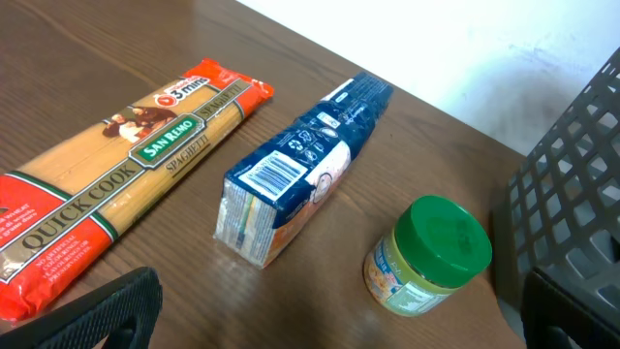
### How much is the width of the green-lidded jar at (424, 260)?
roughly 6.0 centimetres

